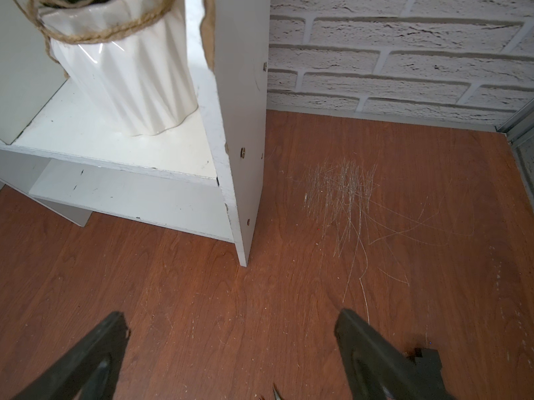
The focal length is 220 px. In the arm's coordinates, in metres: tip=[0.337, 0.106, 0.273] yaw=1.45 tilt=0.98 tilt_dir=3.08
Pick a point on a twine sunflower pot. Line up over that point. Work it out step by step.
Twine sunflower pot: pixel (118, 42)
Where the gripper would land: (253, 331)
Gap right in the image: about -0.063 m
Gap up in the image: about 0.128 m
Image right, in the arm's axes = (cos(yaw), sin(yaw)) = (cos(1.45), sin(1.45)) = (0.121, 0.993)
Image up, in the arm's axes = (-sin(yaw), cos(yaw)) = (-0.993, 0.121)
Move = gap right * image right + gap up * image up = -0.063 * (0.121, 0.993) + 0.128 * (-0.993, 0.121) = (-0.135, -0.047) m
New position = tip + move = (0.337, 0.106) + (-0.135, -0.047) = (0.202, 0.059) m
Length of the move = sqrt((-0.135)^2 + (-0.047)^2) = 0.143 m
Lined up before the move (within 0.02 m)? 0.143 >= 0.02, so no
